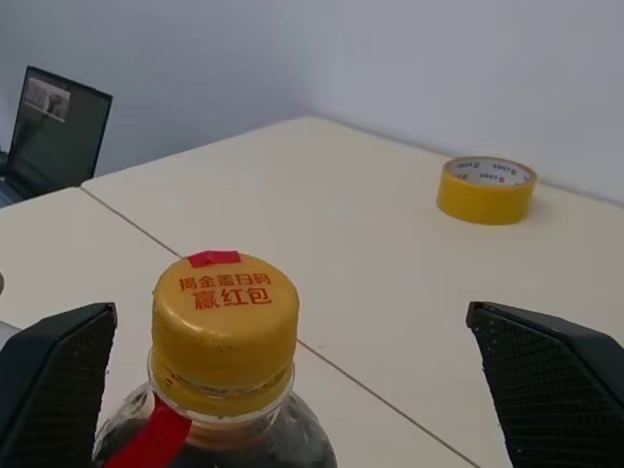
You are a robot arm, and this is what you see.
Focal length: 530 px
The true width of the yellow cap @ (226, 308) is 2.3 centimetres.
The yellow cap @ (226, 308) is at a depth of 8.3 centimetres.
